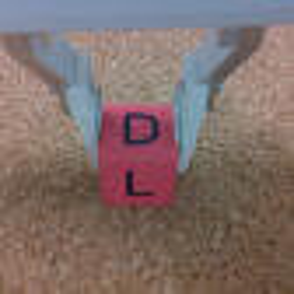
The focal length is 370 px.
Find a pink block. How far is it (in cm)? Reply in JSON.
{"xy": [138, 155], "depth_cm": 15.9}
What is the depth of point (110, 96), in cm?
22.9
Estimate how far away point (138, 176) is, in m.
0.17
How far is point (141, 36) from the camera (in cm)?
27.1
